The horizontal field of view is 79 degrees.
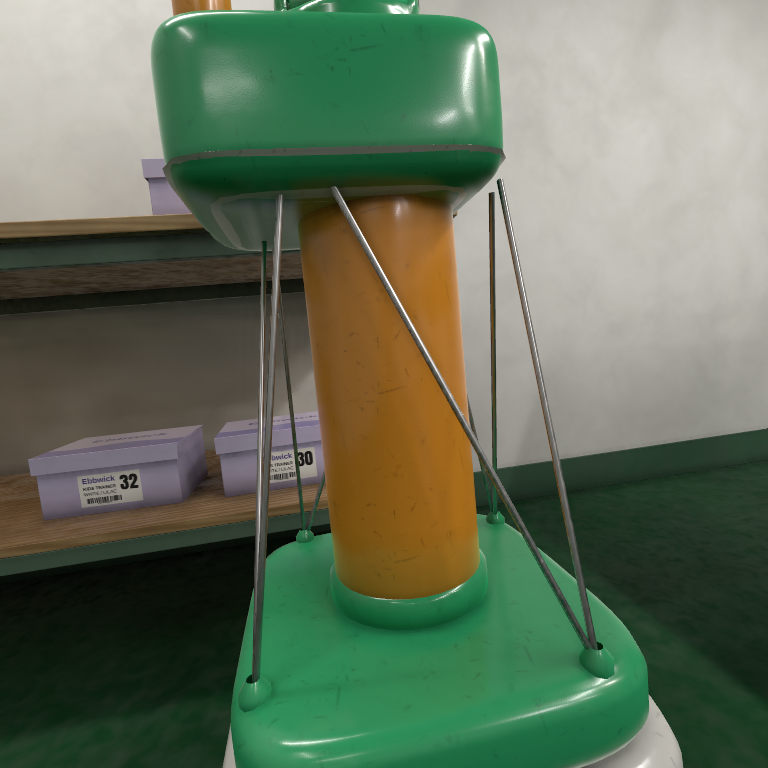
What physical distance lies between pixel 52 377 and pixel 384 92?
1357mm

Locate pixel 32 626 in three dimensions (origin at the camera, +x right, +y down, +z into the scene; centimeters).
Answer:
(-82.9, 57.2, 109.7)

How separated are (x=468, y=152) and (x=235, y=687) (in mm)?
521

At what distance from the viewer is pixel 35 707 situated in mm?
830

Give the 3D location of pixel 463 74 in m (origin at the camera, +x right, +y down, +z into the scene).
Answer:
(0.067, -0.262, 0.393)

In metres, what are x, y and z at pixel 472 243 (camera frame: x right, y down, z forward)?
(0.288, -0.457, 1.515)

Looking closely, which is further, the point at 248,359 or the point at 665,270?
the point at 665,270

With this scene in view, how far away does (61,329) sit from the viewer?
1323 mm

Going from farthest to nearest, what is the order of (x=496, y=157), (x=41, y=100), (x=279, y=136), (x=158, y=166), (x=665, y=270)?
(x=665, y=270), (x=41, y=100), (x=158, y=166), (x=496, y=157), (x=279, y=136)

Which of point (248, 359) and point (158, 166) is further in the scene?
point (248, 359)

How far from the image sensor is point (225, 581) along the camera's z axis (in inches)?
48.26

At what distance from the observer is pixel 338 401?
1.535ft

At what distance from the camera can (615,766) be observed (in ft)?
1.246

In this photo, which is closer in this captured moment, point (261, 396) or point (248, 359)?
point (261, 396)

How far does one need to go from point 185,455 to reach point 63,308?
0.671 meters

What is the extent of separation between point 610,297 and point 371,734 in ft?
5.244

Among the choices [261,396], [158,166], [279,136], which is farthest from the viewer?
[158,166]

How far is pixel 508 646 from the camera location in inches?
16.82

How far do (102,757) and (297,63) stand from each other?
96.1 centimetres

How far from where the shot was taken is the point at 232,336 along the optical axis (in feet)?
4.611

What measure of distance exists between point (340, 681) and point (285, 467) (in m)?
0.545

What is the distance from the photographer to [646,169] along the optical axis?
1.603 m

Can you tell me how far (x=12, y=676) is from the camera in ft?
3.023
